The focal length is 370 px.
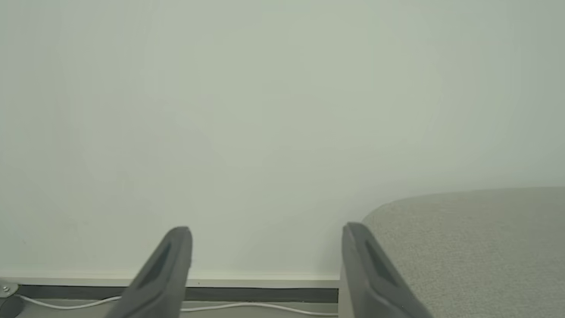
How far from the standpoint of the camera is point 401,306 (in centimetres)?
7.8

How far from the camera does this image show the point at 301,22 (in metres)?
0.522

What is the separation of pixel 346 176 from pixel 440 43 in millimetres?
242

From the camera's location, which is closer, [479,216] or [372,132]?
[479,216]

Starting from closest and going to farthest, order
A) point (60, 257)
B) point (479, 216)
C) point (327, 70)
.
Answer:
point (479, 216)
point (327, 70)
point (60, 257)

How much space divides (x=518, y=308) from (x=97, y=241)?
73.2 centimetres

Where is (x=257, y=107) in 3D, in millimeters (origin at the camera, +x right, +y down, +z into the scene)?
(-41, -81, 588)

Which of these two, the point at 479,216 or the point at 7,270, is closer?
the point at 479,216

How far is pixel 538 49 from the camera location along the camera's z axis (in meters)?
0.514

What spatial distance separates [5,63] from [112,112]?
18.7cm

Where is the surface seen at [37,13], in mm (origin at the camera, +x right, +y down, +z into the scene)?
(-366, -218, 538)

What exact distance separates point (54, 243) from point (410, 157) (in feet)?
2.400

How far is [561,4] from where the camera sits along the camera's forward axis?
0.485m

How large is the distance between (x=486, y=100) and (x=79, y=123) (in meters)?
0.646

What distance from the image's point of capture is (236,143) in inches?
24.46

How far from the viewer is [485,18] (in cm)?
50.2

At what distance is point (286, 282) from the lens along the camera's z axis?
2.465 ft

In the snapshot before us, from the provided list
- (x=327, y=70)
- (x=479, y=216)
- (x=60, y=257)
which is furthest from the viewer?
(x=60, y=257)

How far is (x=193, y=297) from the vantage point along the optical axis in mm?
784

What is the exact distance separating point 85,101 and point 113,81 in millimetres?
67

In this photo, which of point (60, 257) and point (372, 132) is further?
point (60, 257)

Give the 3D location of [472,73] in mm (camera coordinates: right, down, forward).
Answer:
(264, -118, 539)

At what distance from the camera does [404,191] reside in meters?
0.640
